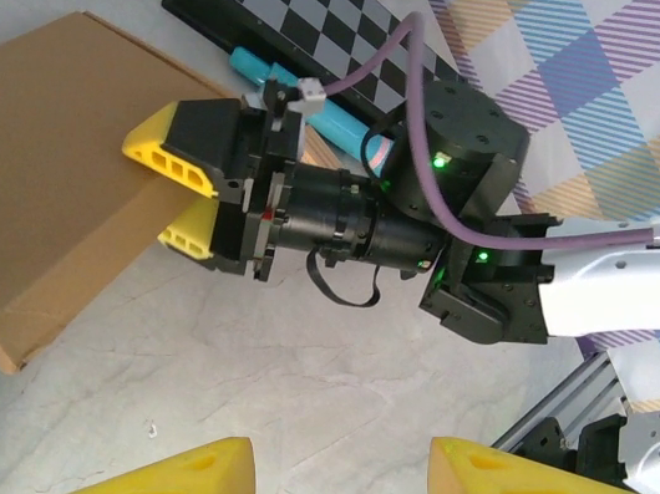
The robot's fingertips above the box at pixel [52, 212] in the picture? no
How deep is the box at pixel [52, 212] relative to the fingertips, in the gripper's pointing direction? about 167 mm
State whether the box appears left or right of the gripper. left
